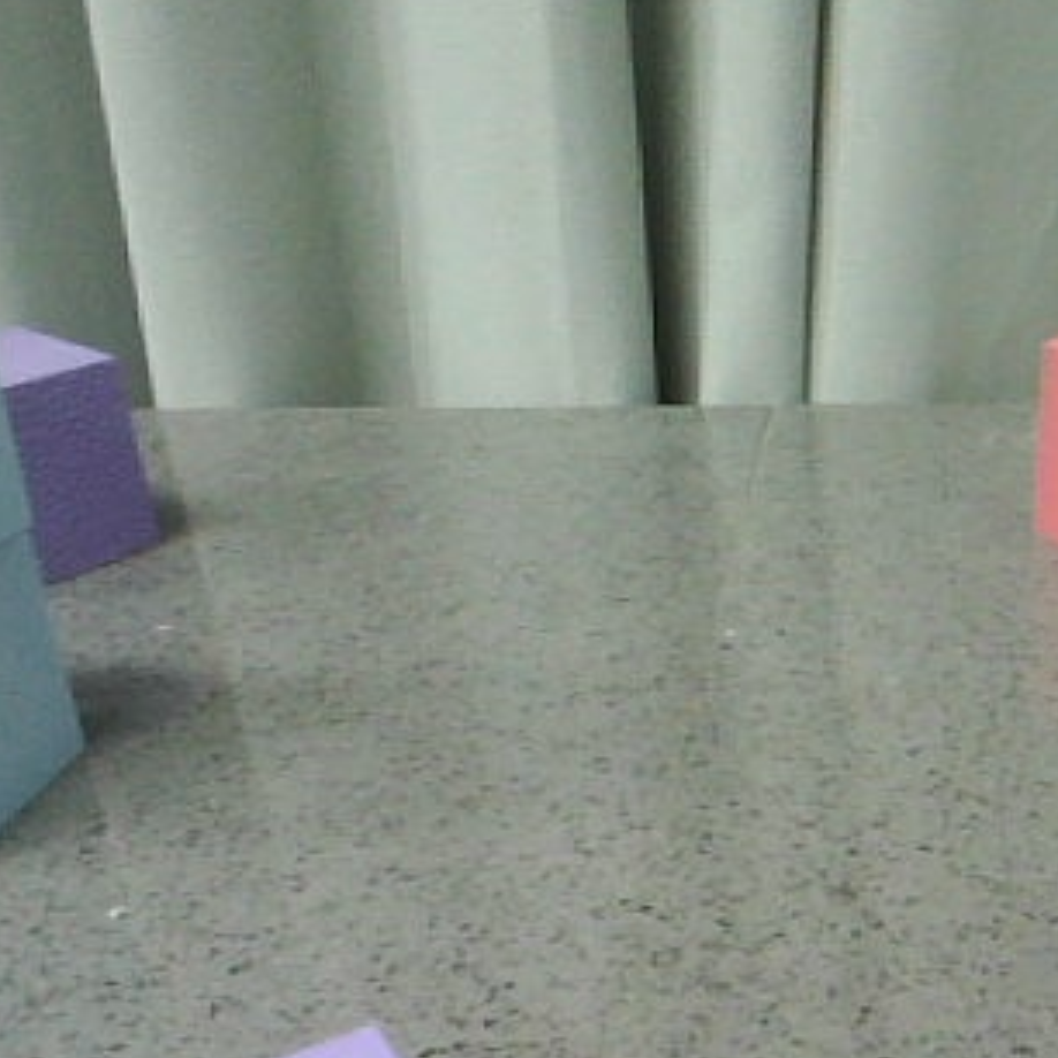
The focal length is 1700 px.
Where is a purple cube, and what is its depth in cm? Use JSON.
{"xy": [70, 416], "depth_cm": 50.1}
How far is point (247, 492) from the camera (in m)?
0.574
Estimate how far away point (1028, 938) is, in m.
0.334
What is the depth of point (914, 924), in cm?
34.0
